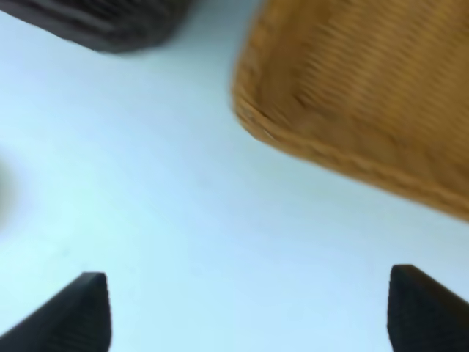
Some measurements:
Is it an upward or downward move in the gripper's image to point at the tan basket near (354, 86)?
up
Where does the tan basket sit laterally compared with the fingertips?
right by 7.8 cm
I need the approach-axis distance from the fingertips to the tan basket.
20.5 cm
